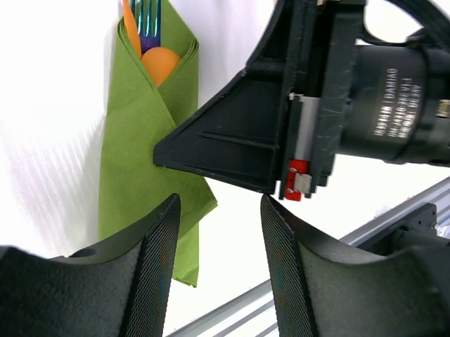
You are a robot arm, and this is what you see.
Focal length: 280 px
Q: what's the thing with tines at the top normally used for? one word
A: Eating
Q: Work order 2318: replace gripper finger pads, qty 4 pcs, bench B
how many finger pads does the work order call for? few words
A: 4 pcs
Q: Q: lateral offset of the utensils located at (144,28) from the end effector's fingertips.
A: Left 0.054 metres.
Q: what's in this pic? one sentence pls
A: A folded green napkin holding orange and dark blue utensils lies on a white surface, with a black robotic gripper in front of it.
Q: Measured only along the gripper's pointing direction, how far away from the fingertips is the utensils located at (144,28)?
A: 0.123 metres.
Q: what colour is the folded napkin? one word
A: Green
